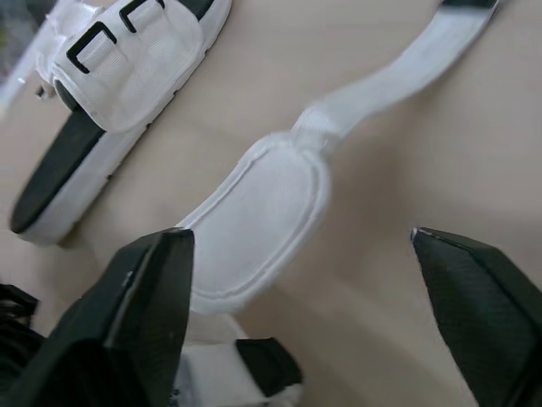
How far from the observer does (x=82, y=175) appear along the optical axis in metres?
0.254

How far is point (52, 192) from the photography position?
0.250 m

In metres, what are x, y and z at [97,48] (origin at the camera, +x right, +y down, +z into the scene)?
(-0.113, -0.104, 0.211)

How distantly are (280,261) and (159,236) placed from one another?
0.151 feet

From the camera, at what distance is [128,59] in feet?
0.747

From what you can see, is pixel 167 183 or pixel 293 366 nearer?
pixel 293 366

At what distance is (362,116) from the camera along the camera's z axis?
0.138 m

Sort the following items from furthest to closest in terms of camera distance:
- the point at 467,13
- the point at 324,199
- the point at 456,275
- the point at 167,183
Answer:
the point at 167,183 > the point at 467,13 > the point at 324,199 > the point at 456,275

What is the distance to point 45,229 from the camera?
257 mm

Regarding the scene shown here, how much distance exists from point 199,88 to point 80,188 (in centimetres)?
12.3

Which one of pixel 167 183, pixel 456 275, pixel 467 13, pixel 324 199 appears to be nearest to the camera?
pixel 456 275

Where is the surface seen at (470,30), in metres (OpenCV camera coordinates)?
(0.094, -0.083, 0.150)

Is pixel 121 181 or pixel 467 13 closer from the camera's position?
pixel 467 13

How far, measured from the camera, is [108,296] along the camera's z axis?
0.198 feet

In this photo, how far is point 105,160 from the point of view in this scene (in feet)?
0.850

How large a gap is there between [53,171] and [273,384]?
0.247m

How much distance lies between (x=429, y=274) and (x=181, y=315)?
0.069 m

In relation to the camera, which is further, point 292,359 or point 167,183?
point 167,183

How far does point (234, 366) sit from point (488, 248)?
0.266 ft

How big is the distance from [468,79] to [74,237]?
28.9 cm

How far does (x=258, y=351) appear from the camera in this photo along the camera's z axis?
11.4 centimetres

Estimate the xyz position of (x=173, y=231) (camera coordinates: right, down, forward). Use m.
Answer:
(-0.026, 0.007, 0.086)

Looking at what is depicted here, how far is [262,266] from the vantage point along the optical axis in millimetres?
114
